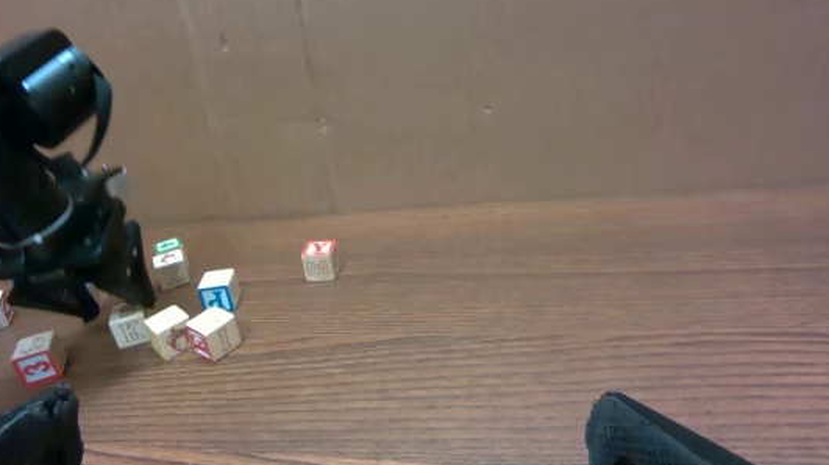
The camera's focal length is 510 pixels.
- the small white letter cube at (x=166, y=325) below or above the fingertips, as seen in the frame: above
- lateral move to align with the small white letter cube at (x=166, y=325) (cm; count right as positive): -15.4
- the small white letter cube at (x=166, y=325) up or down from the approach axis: down
